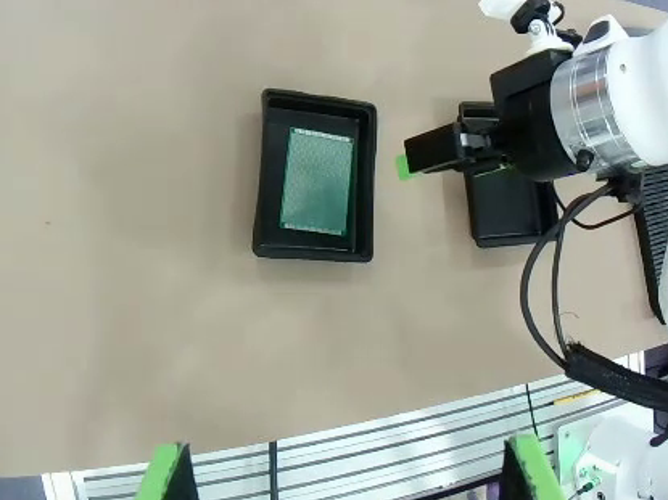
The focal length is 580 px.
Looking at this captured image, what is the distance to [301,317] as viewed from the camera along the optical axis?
662 mm

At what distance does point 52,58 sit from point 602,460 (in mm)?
1024

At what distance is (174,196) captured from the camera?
62.5 cm

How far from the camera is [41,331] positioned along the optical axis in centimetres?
57.0

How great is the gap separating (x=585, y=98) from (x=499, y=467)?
2.371ft

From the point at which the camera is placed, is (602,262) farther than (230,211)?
Yes

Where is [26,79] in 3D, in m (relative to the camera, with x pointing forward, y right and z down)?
(0.577, -0.350, -0.197)

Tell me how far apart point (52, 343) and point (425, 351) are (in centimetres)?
44.3

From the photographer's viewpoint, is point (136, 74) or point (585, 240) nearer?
point (136, 74)

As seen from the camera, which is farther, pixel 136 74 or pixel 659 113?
pixel 136 74

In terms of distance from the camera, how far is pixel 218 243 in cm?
63.7

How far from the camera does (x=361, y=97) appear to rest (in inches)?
27.60

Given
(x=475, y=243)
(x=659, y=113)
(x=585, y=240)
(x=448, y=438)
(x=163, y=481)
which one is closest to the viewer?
(x=163, y=481)

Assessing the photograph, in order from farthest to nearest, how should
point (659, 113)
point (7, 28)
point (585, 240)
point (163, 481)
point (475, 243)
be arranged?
point (585, 240), point (475, 243), point (7, 28), point (659, 113), point (163, 481)

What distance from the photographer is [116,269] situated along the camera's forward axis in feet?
1.973

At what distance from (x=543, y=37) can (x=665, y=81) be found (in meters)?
0.133

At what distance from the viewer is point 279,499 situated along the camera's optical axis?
777mm

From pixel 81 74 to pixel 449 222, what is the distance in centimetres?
48.4

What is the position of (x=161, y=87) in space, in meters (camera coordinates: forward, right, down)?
(0.626, -0.197, -0.187)

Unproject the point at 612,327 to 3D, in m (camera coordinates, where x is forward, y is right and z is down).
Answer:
(0.808, 0.424, 0.115)

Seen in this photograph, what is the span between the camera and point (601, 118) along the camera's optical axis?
335 mm

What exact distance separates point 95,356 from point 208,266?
16.1cm

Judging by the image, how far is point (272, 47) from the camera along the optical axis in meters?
0.669
